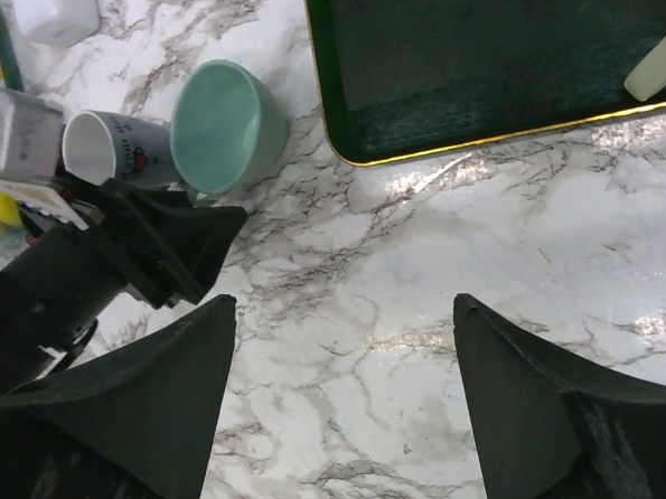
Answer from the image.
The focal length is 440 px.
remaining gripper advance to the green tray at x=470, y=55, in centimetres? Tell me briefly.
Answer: 19.5 cm from the fingertips.
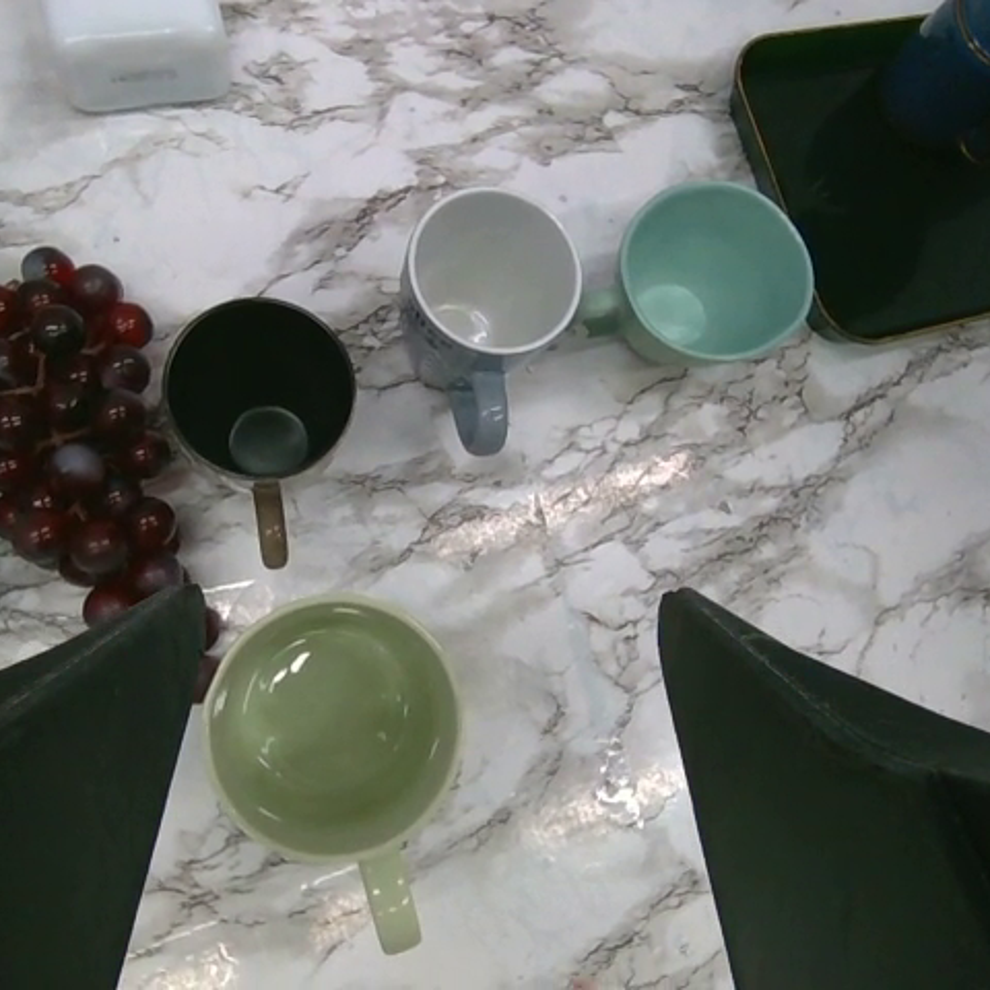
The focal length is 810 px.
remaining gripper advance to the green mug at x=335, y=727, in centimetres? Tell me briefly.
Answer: 6.7 cm from the fingertips.
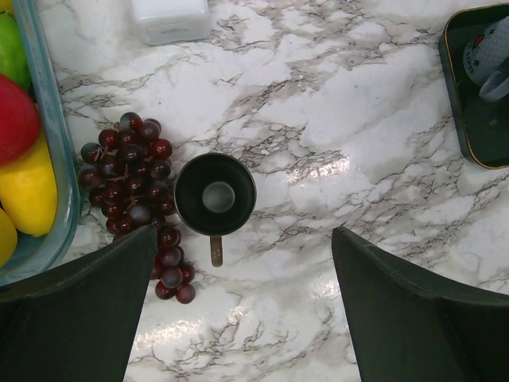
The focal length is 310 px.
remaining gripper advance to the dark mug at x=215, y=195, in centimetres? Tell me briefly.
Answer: 13.0 cm from the fingertips.
